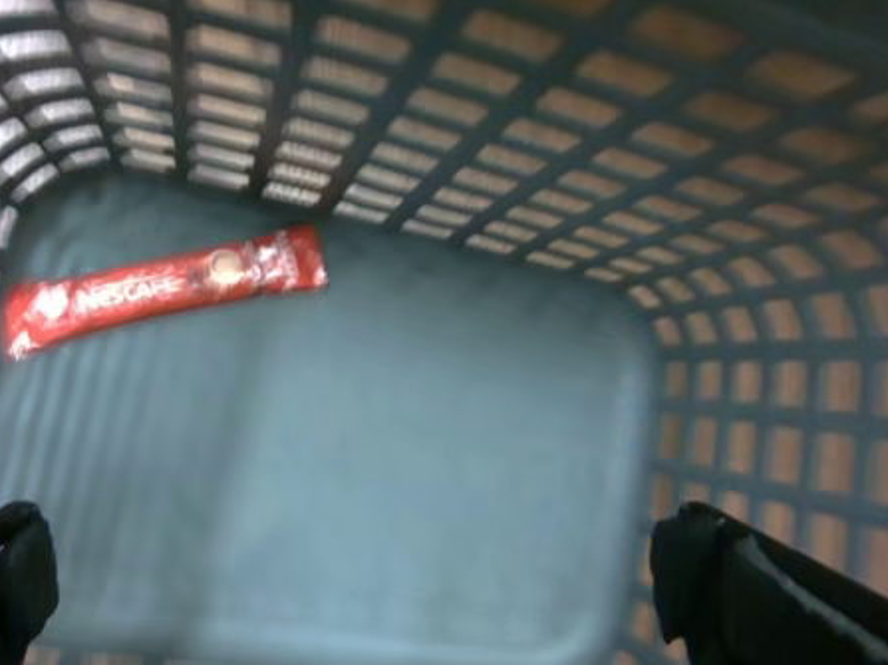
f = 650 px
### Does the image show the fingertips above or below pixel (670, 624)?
The fingertips appear above pixel (670, 624) in the image.

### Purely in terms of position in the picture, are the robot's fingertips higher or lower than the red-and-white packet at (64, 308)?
The robot's fingertips are lower in the picture.

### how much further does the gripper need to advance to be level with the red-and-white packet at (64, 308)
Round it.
8 in from the fingertips.

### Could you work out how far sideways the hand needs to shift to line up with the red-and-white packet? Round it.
From here, 6 in to the left.

